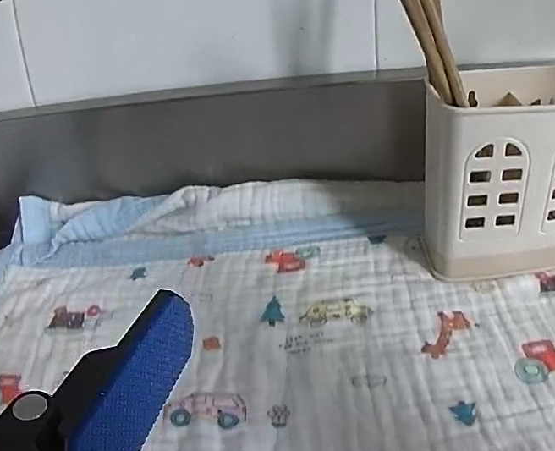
Please tell me the depth of the holder at 546,175 as seen from the camera.
1. 0.312 m 2. 0.617 m 3. 0.158 m
1. 0.312 m

Hey, which is nearer the camera, point 449,228 or the cloth at 394,446?
1. point 449,228 2. the cloth at 394,446
2. the cloth at 394,446

Tell me which of point 233,407 and point 215,51 is more distant from the lens.
1. point 215,51 2. point 233,407
1. point 215,51

Not the pixel distance, the real one: how far is the cloth at 394,446 from the holder at 546,175?
1. 0.119 m 2. 0.201 m 3. 0.339 m 4. 0.571 m
2. 0.201 m

